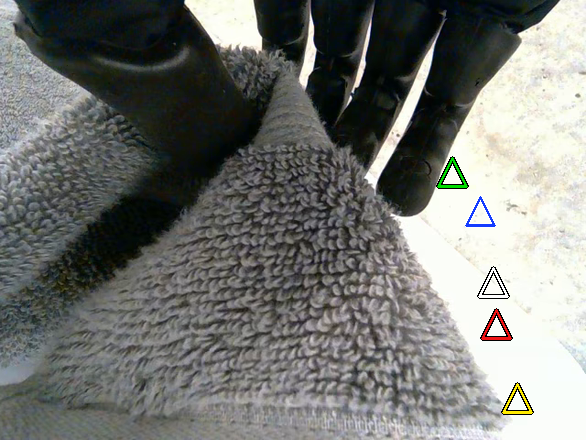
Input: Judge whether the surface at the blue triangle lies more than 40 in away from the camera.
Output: no
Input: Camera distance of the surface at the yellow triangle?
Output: about 14.6 in
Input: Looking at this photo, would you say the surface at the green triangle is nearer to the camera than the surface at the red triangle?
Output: no
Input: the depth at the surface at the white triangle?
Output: about 22.5 in
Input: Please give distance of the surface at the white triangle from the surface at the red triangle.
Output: about 4.3 in
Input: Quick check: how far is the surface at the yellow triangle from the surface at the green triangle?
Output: about 12.6 in
